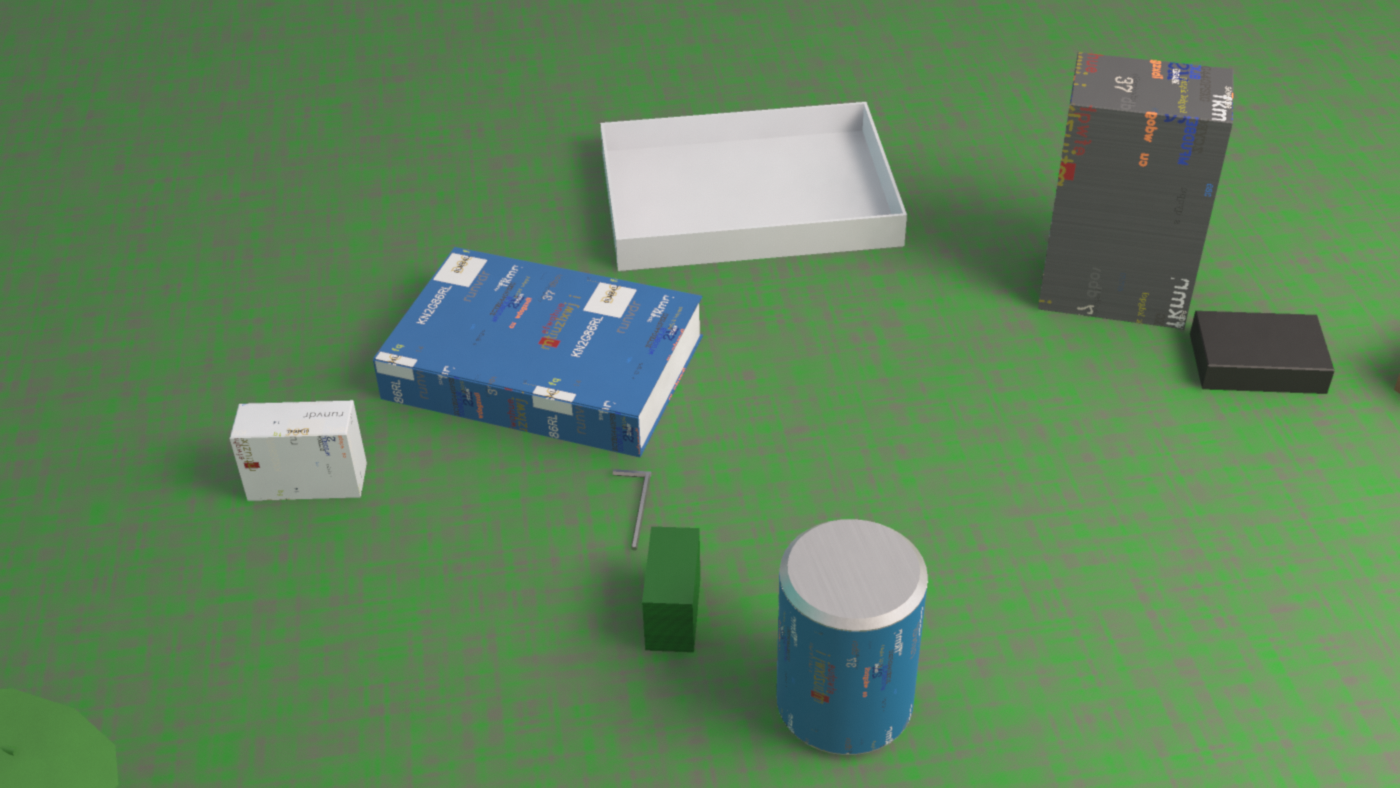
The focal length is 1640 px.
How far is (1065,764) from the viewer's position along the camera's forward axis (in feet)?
2.833

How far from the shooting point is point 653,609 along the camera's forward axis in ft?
2.953

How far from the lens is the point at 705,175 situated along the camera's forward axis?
49.72 inches

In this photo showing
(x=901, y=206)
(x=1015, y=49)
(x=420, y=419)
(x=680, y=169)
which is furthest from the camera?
(x=1015, y=49)

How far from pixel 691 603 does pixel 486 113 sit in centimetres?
58.5

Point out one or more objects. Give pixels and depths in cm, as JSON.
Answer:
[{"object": "can", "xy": [849, 635], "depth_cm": 80.0}, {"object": "box", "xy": [1136, 188], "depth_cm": 105.7}]

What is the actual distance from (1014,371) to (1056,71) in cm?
38.6

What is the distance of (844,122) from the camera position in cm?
129.8

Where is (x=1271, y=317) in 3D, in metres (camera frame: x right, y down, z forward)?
(0.381, -0.051, 1.097)

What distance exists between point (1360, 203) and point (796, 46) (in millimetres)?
475

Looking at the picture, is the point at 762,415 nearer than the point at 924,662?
No

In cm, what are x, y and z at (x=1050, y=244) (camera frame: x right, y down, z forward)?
(23.5, -10.0, 110.2)

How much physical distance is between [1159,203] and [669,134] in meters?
0.400

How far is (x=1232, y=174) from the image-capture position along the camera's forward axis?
125.7cm

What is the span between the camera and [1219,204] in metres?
1.229

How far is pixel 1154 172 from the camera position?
104.6 centimetres

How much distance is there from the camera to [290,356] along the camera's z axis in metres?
1.118

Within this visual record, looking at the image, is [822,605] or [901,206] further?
[901,206]
